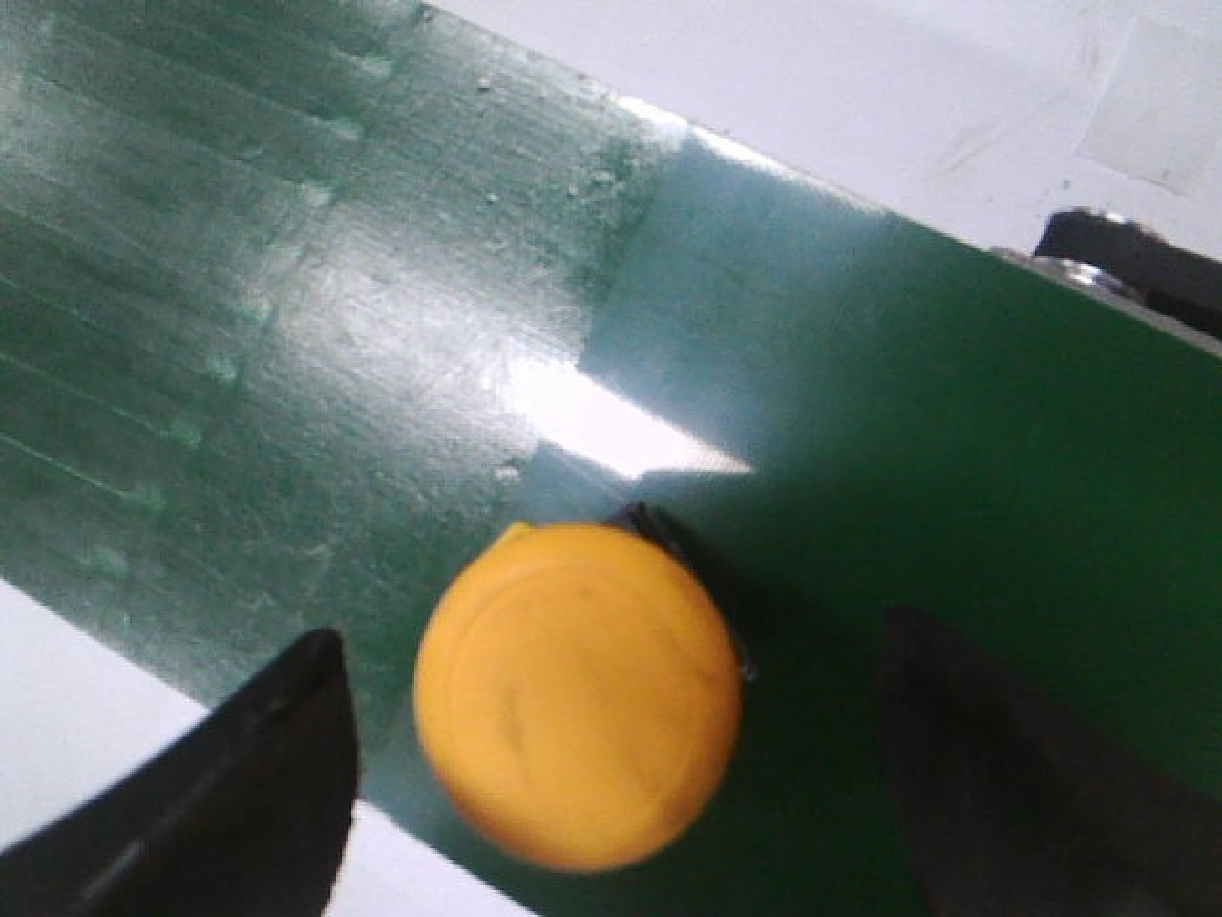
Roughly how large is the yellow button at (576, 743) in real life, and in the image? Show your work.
Physical size ≈ 4.2 cm
Opposite edges: (576, 526), (576, 870)
Size in pixels = 870 - 526 = 344 px
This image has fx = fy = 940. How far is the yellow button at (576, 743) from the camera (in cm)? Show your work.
Distance from the camera = focal length * physical size / size in pixels = 940 * 4.2 / 344 = 11.5 cm
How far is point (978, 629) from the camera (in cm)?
17.5
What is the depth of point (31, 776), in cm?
27.5
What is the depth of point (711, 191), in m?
0.189
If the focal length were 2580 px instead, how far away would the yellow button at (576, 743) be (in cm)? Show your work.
Distance from the camera = focal length * physical size / size in pixels = 2580 * 4.2 / 344 = 31.5 cm
